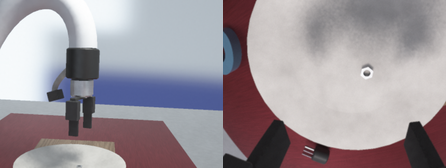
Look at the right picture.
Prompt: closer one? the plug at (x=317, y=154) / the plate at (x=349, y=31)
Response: the plate

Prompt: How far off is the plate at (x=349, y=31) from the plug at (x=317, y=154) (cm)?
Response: 19.3cm

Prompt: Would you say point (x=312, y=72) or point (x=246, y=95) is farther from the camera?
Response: point (x=246, y=95)

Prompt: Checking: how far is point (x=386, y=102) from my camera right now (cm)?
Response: 17.9cm

